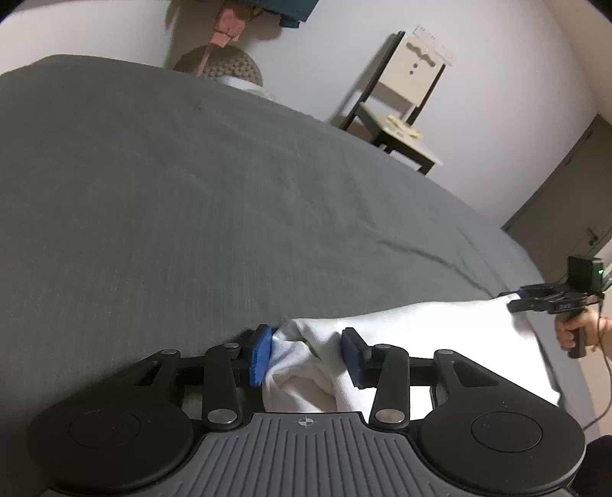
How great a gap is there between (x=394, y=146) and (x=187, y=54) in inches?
51.69

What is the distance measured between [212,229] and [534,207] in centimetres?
374.1

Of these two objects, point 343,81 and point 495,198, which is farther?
point 495,198

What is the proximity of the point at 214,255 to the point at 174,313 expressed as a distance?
0.159 ft

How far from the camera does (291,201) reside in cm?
24.9

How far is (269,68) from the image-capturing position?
149.1 centimetres

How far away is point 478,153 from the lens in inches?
82.98

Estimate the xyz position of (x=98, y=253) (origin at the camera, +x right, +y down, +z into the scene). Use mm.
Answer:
(-114, -8, 130)

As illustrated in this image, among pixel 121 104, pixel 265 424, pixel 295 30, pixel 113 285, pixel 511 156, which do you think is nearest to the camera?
pixel 265 424

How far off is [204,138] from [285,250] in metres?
0.145

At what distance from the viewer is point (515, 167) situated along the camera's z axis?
225.1cm

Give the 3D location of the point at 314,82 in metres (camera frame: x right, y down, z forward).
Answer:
(0.067, -1.201, 1.600)

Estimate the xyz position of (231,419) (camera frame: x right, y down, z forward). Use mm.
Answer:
(-18, 37, 62)

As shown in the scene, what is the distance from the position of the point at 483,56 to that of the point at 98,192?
248.5 cm

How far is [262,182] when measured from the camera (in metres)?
0.246

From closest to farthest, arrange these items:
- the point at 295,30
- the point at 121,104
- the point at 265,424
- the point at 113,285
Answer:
the point at 265,424 → the point at 113,285 → the point at 121,104 → the point at 295,30

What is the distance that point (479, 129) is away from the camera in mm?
1921

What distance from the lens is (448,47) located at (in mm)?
1401

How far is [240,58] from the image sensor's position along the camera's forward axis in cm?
136.5

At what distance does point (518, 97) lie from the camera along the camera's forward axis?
1661 millimetres

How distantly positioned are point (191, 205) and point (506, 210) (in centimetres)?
356.3

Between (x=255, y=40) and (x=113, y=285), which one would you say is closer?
(x=113, y=285)

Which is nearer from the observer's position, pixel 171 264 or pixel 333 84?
pixel 171 264
